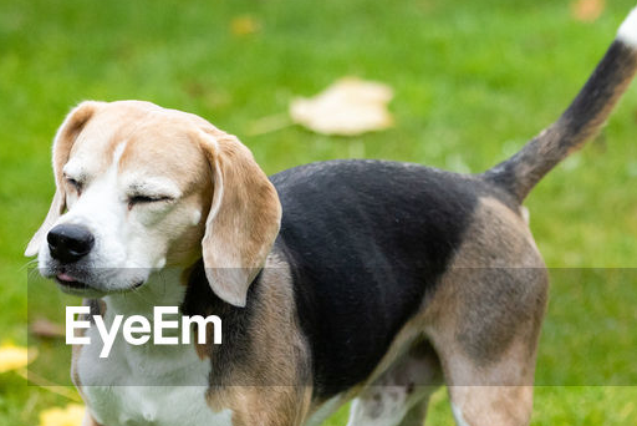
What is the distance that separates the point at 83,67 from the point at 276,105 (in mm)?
1300

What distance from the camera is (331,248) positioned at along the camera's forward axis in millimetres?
4422

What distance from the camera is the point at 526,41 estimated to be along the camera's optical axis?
10235 mm

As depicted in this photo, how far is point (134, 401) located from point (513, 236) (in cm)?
130

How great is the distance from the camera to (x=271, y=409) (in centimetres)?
412

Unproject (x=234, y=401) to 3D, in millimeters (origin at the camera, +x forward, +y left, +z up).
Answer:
(4050, 213, -479)

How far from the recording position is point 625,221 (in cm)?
829

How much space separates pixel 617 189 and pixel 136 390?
16.7ft

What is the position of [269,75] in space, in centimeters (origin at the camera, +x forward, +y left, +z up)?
(956, 29, 81)

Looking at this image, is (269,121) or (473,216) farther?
(269,121)

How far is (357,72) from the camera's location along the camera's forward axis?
9737 mm

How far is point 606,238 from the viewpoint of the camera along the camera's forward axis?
26.5ft

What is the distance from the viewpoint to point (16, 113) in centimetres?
907

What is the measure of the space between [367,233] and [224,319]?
0.62m

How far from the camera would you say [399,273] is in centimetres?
450

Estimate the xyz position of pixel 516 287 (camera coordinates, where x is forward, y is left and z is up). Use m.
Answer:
(4.63, -0.57, -0.21)

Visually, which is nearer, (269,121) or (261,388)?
(261,388)

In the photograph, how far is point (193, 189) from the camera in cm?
385

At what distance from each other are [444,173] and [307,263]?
635mm

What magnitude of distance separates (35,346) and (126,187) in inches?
126

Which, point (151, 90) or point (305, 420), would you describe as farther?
point (151, 90)
